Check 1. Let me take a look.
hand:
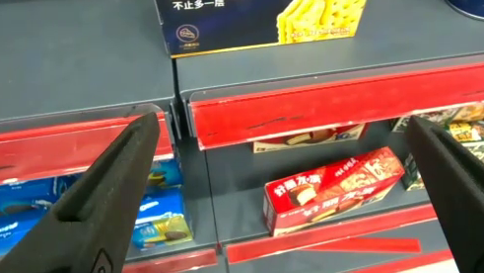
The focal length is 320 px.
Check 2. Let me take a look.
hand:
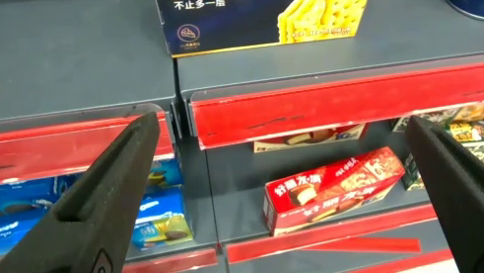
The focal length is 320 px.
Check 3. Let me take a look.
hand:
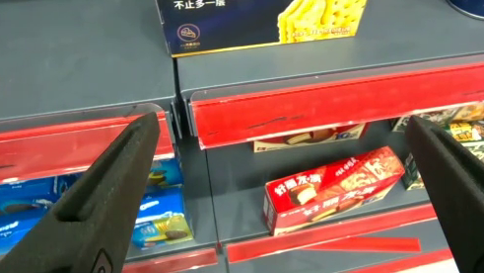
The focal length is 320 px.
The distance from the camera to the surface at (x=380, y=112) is 25 cm.
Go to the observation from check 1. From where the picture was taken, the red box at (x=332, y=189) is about 48 cm away.
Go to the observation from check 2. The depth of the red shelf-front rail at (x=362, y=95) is 24 cm.
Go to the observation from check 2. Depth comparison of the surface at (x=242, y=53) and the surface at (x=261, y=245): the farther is the surface at (x=261, y=245).
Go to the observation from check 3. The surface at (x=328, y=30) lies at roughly 24 cm from the camera.
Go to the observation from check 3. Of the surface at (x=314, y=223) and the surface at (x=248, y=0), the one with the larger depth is the surface at (x=314, y=223).
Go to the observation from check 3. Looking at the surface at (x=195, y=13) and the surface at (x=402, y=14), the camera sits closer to the surface at (x=195, y=13).
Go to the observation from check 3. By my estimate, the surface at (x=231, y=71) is 23 cm from the camera.
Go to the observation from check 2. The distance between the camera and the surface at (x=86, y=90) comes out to 22 cm.
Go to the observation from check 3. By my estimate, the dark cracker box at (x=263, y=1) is 21 cm from the camera.
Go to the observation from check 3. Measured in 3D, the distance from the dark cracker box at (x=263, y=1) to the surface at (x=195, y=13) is 5 cm.
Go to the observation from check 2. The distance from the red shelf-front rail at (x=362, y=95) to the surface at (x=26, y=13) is 27 cm.
